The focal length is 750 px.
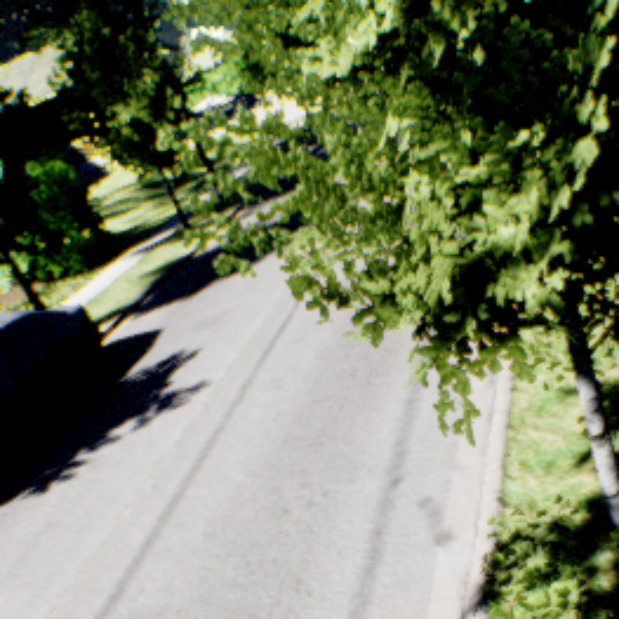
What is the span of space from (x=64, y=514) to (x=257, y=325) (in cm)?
494

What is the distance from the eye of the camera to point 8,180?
15381mm

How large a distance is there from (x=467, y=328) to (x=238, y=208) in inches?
788

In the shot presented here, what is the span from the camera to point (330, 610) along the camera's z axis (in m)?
5.71

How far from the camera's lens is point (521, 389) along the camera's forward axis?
24.8 ft

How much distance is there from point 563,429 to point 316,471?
265 cm

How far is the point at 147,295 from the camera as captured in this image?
1824 cm

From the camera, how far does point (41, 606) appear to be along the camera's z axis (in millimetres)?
7524

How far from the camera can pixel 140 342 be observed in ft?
49.6

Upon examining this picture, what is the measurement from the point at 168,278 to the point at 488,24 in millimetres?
16887

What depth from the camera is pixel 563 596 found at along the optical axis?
4.66 m

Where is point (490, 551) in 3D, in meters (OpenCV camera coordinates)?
(1.39, 1.86, 5.44)

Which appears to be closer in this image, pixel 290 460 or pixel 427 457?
pixel 427 457

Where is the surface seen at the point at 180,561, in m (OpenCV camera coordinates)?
(-1.28, 2.51, 7.28)

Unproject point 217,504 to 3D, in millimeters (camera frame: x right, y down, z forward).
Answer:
(-983, 2140, 8032)

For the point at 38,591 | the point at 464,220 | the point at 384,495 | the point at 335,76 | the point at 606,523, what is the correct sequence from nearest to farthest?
the point at 464,220
the point at 335,76
the point at 606,523
the point at 384,495
the point at 38,591

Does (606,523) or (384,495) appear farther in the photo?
(384,495)

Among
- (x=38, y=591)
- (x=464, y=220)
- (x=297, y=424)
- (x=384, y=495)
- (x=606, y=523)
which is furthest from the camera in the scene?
(x=297, y=424)

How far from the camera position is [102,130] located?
22189 millimetres

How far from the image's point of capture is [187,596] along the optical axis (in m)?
6.67

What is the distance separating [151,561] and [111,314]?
423 inches

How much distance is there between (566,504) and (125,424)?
7406mm
